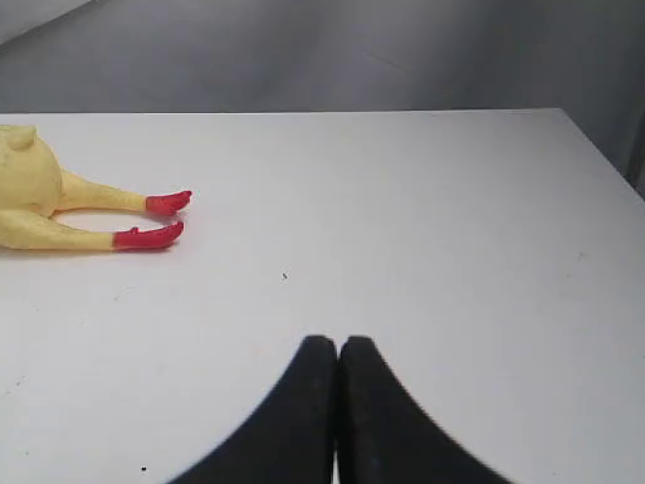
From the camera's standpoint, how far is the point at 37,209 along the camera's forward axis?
0.457m

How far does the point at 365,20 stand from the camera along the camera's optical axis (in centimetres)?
78.0

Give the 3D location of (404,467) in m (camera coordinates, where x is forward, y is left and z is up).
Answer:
(0.071, -0.009, -0.026)

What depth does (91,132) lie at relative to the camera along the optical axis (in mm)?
621

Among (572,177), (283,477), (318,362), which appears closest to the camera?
(283,477)

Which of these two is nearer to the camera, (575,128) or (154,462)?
(154,462)

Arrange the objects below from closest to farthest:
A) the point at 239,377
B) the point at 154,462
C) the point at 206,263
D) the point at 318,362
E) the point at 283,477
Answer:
the point at 283,477
the point at 318,362
the point at 154,462
the point at 239,377
the point at 206,263

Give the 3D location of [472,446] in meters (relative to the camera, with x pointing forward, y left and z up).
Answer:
(0.319, -0.077, -0.105)

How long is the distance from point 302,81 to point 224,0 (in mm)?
137

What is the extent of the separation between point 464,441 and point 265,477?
10.89 inches

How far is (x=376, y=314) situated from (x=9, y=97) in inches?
26.17

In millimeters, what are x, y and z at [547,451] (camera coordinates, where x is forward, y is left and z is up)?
(317, -115, -107)

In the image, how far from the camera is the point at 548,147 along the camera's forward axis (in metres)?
0.606

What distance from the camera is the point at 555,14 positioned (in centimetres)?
78.5

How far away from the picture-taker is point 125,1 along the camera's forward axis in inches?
30.12

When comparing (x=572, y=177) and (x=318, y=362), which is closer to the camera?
(x=318, y=362)

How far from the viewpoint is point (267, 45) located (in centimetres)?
79.6

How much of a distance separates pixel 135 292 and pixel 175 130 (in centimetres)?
25.8

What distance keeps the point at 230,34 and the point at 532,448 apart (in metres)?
0.637

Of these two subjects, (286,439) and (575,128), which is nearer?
(286,439)

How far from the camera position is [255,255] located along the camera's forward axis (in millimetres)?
453

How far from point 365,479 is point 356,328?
323 mm

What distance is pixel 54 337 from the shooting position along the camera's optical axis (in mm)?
382
